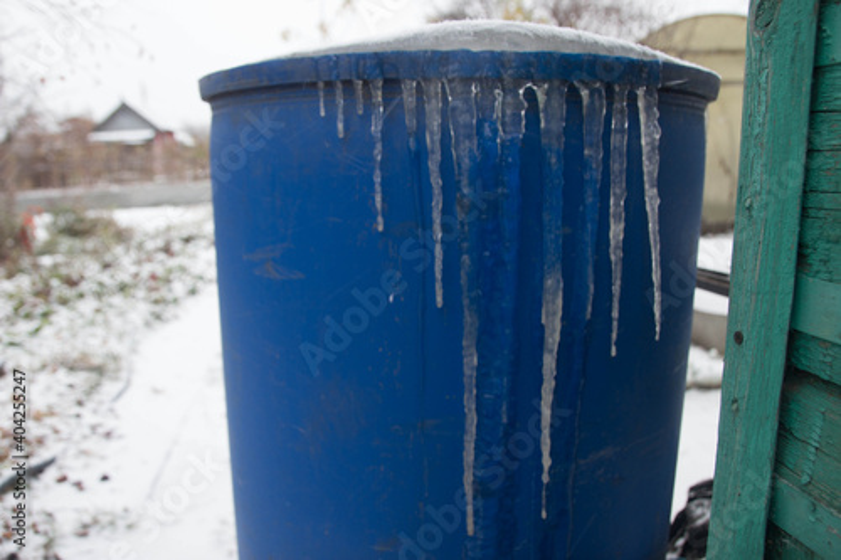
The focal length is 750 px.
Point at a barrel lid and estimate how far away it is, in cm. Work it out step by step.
Pixel: (473, 61)
Endpoints: (200, 81), (710, 71)
Apparent size = sqrt((710 - 200)**2 + (81 - 71)**2) = 510 px
Actual size ~ 58.7 cm
Distance from the camera = focal length * actual size / apparent size = 750 * 58.7 / 510 = 86.3 cm
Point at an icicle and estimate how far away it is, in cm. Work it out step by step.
Pixel: (466, 264)
Endpoints: (460, 79), (470, 533)
Apparent size = sqrt((470 - 460)**2 + (533 - 79)**2) = 454 px
Actual size ~ 50.6 cm
Distance from the camera = focal length * actual size / apparent size = 750 * 50.6 / 454 = 83.6 cm
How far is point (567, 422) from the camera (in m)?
0.916
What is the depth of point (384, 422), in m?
0.902
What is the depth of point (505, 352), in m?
0.875
